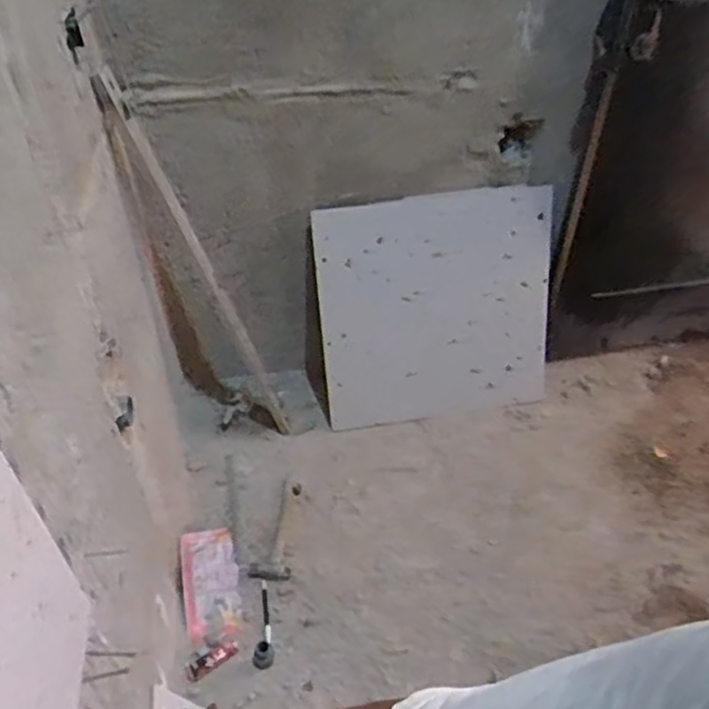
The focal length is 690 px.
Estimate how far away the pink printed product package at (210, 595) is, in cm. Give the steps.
Endpoints: (206, 530), (215, 669)
True size ≈ 31.4 cm
Apparent size = √((215 - 206)² + (669 - 530)²) = 139 px
Depth = focal length × true size / apparent size = 690 × 31.4 / 139 = 155.9 cm
